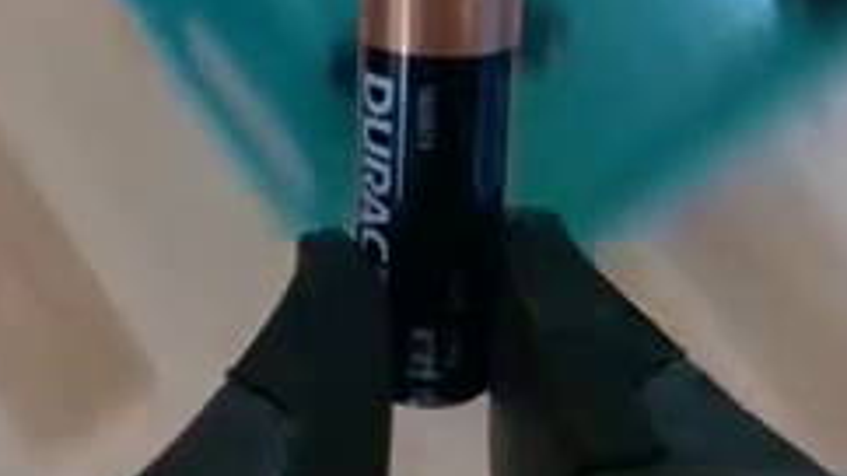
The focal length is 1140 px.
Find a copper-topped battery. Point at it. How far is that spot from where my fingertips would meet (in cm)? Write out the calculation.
Where the fingertips would meet: at (390, 299), depth ≈ 10.9 cm
Copper-topped battery: at (432, 124), depth ≈ 9.7 cm
Ahead = object depth - fingertip depth = 9.7 - 10.9 = -1.2 cm
Right of the fingertips ≈ 0.2 cm
Down from the fingertips ≈ -1.7 cm
Total distance = sqrt(ahead^2 + right^2 + down^2) = sqrt((-1.2)^2 + 0.2^2 + (-1.7)^2) = 2.1 cm
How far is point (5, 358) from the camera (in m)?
0.33
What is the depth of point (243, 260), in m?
0.31
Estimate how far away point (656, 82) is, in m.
0.28
